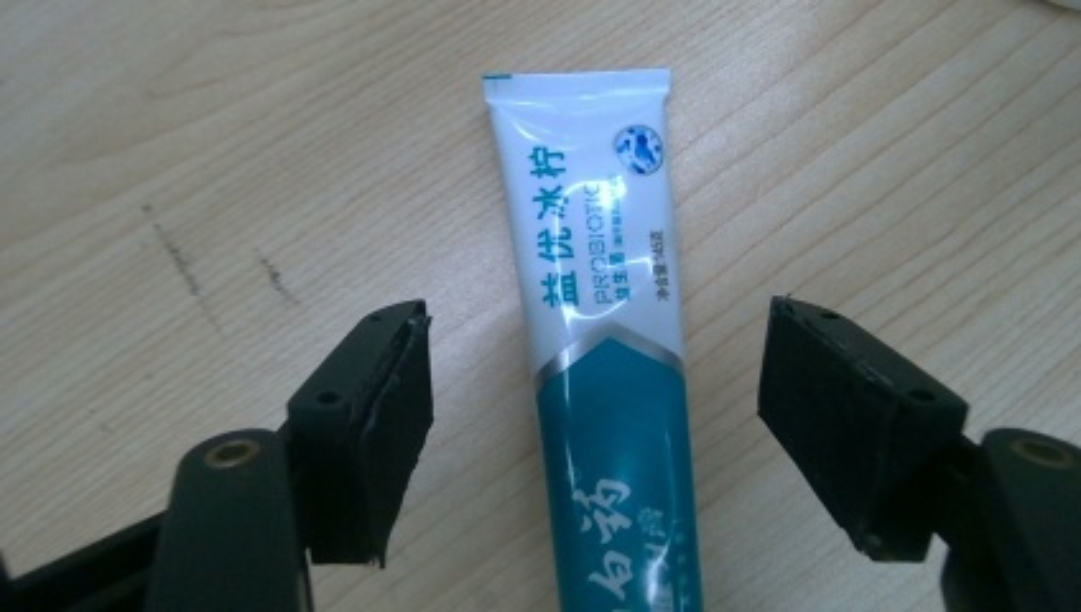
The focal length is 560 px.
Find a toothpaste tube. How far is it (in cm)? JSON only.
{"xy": [574, 121], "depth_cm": 13.1}
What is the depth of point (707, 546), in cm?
13.8
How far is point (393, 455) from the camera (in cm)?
8.1
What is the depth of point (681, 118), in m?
0.14
